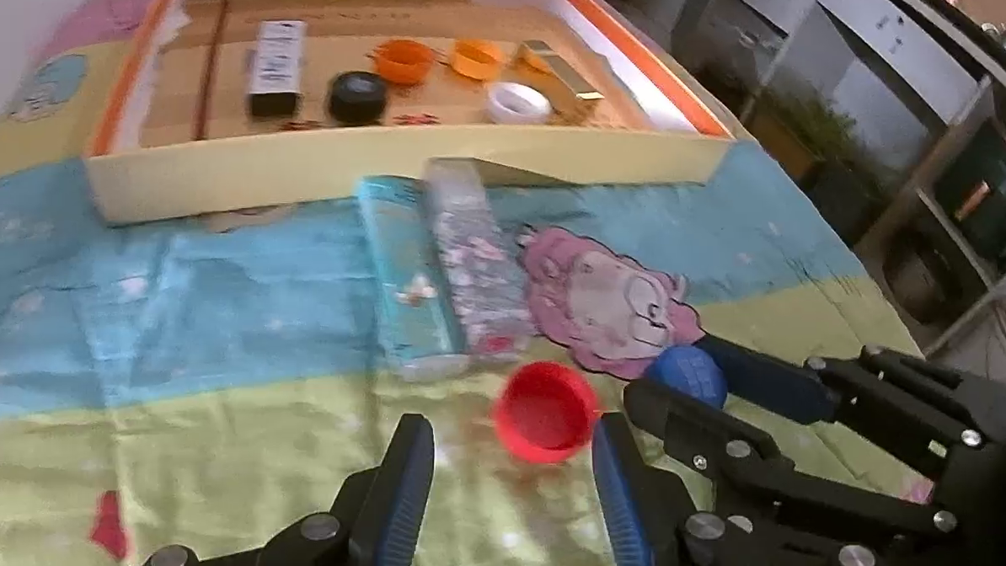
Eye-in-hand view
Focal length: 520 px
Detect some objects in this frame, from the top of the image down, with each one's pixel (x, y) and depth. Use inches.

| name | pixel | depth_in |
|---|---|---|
| black bottle cap | [357, 98] | 8.5 |
| white bottle cap | [511, 103] | 10.2 |
| red bottle cap | [545, 412] | 6.0 |

